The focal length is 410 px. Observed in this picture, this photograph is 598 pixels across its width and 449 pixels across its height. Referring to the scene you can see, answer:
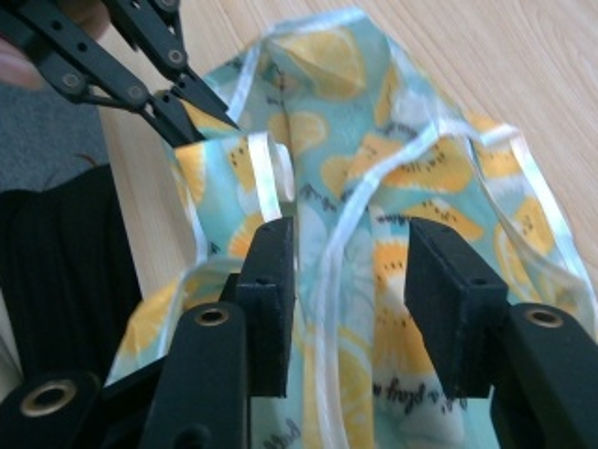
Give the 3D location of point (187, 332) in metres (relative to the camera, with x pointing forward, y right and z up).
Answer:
(0.065, -0.017, -0.017)

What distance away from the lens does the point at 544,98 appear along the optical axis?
0.29m

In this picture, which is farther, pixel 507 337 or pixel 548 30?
pixel 548 30

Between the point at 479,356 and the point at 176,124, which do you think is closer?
the point at 479,356

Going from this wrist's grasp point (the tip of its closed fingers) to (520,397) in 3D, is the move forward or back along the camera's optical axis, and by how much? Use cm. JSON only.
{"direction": "back", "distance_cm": 4.9}

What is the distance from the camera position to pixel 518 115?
28.6 centimetres

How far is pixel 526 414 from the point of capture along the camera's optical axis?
0.06 metres

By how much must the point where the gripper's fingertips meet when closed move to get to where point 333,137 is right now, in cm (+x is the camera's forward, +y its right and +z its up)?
(8.7, 0.3, 4.9)

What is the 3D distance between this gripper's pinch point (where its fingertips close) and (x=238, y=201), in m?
0.05

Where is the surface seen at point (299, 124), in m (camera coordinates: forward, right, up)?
(0.205, 0.001, 0.050)

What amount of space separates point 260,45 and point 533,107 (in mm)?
208

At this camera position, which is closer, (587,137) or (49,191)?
(587,137)

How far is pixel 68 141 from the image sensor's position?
113.9cm

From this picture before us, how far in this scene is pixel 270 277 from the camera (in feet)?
0.25

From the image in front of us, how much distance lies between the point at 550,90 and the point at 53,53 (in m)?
0.32

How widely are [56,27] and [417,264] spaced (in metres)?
0.16

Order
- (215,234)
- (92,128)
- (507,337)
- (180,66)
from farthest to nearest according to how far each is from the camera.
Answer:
(92,128) → (180,66) → (215,234) → (507,337)

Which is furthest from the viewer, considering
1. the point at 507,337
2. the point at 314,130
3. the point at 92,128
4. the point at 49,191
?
the point at 92,128

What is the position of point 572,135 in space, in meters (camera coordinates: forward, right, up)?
(0.277, 0.194, 0.063)

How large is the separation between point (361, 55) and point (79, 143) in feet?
3.72

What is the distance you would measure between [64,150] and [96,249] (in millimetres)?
962

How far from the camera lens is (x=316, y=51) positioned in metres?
0.20

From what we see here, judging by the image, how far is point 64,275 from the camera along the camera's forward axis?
0.31 meters

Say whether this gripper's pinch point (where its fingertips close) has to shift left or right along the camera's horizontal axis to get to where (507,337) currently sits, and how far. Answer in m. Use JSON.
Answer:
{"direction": "right", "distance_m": 0.021}

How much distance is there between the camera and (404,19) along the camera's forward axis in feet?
1.09

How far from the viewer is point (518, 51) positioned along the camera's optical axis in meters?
0.31
